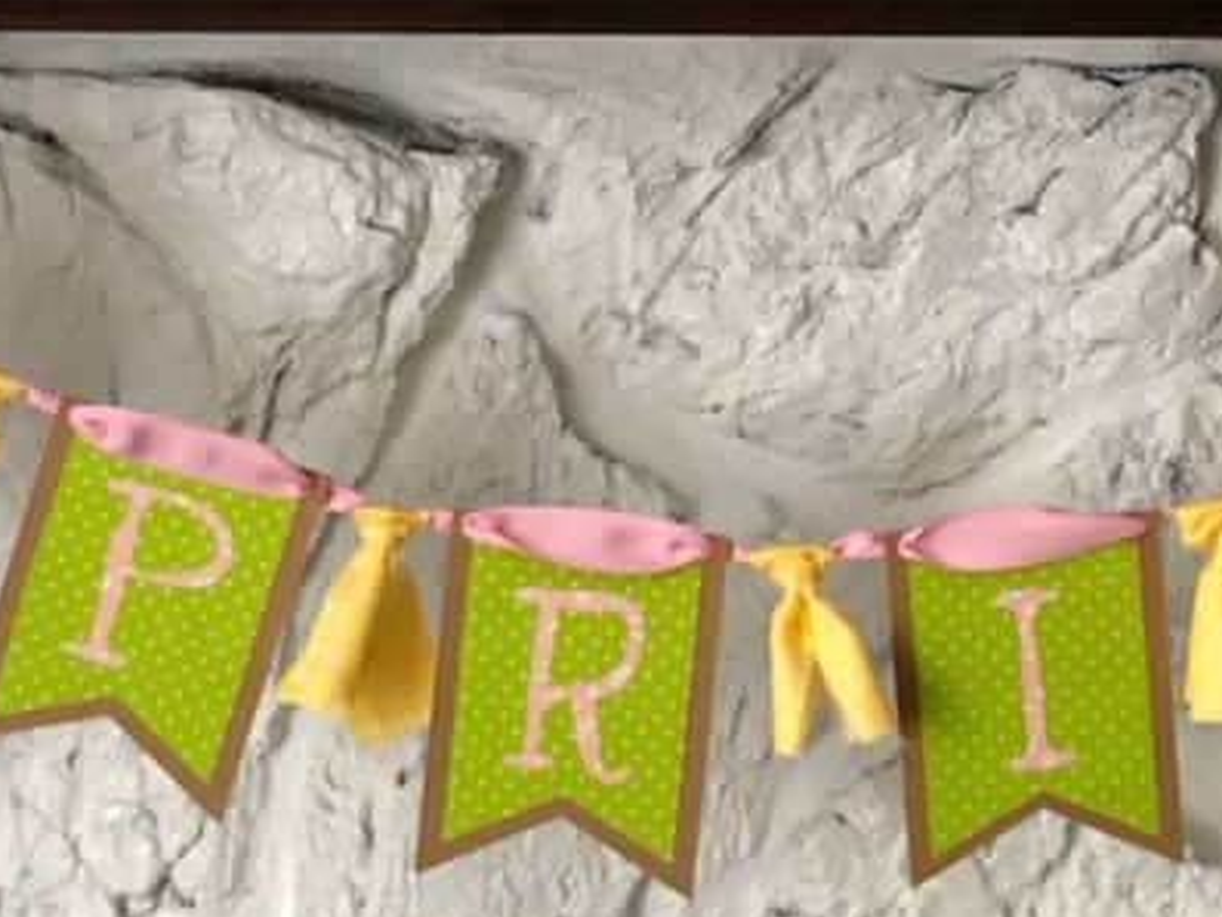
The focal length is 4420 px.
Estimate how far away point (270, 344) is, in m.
2.03
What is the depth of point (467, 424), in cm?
203.4
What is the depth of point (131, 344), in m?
2.03
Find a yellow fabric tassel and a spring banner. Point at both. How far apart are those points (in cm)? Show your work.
Yellow fabric tassel: at (371, 637), depth ~ 189.9 cm
Spring banner: at (637, 606), depth ~ 190.5 cm
Offset across the image ~ 11.4 cm
Depth offset = 190.5 - 189.9 = 0.6 cm
Straight-line distance = sqrt(offset across the image**2 + depth offset**2) = sqrt(11.4**2 + 0.6**2) = 11.4 cm
